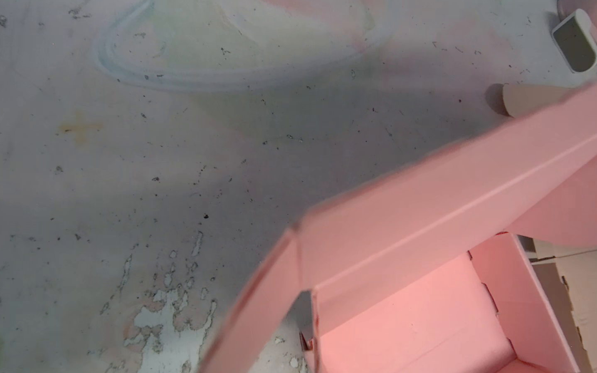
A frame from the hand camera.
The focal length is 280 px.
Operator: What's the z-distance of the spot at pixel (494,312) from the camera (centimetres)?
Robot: roughly 19.5 centimetres
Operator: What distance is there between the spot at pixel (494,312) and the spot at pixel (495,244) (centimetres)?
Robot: roughly 5.7 centimetres
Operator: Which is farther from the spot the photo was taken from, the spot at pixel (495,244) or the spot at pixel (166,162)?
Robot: the spot at pixel (166,162)
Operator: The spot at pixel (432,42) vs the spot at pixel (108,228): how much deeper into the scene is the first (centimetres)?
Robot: roughly 11.9 centimetres
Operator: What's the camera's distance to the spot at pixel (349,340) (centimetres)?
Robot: roughly 18.5 centimetres
